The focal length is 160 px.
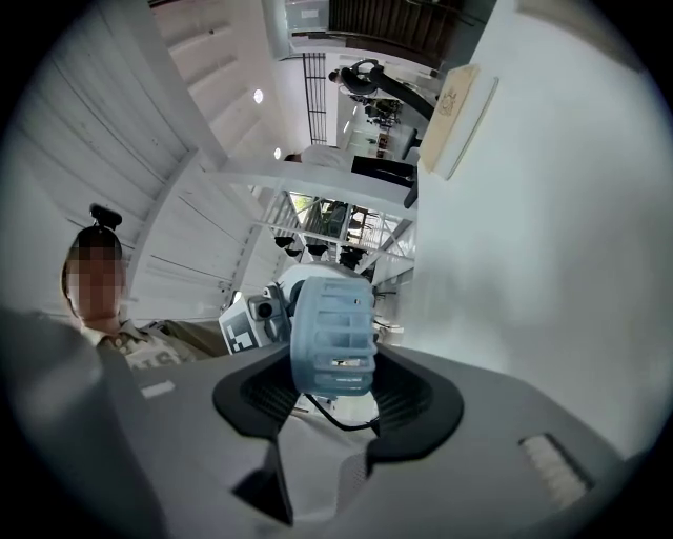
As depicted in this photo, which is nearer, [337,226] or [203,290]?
[337,226]

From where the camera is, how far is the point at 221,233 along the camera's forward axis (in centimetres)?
214.1

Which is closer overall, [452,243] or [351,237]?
[452,243]

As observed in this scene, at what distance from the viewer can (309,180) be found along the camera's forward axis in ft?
4.706

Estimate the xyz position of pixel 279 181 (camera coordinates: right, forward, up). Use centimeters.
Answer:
(-65.2, 149.4, 87.2)

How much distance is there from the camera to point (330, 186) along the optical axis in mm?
1433

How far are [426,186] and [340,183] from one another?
4.057ft

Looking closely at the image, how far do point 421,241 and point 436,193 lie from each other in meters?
0.118

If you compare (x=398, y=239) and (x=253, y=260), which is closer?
(x=398, y=239)

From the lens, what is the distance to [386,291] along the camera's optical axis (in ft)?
8.530

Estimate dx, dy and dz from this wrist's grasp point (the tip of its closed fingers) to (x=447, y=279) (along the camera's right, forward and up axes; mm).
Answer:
(179, 122, 28)

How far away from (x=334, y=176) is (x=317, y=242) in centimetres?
95.5

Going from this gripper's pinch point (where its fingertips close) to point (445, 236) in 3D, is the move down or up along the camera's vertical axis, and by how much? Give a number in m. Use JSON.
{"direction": "up", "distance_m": 0.104}

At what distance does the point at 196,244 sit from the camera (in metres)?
1.691

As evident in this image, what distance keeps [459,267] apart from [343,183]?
1473 millimetres

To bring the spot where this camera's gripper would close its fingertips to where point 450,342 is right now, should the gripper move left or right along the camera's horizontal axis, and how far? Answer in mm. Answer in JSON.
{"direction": "right", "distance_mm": 158}

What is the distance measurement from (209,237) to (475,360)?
278.7 centimetres

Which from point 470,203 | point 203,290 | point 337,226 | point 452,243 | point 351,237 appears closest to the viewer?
point 470,203

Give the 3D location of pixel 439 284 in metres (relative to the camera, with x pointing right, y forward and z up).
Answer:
(0.170, 0.248, -0.035)

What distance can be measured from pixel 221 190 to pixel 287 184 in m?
1.226

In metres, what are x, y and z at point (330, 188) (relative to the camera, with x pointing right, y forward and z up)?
(-0.102, 1.464, 0.740)

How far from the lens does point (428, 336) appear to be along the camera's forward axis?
232 millimetres

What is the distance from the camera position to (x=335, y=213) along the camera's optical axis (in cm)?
163.2

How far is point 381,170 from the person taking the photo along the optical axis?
167.2cm

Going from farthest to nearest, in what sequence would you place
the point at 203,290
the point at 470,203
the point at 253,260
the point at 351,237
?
the point at 351,237
the point at 253,260
the point at 203,290
the point at 470,203

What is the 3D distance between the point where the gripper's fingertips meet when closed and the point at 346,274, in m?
0.062

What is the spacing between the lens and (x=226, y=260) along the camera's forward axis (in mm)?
2422
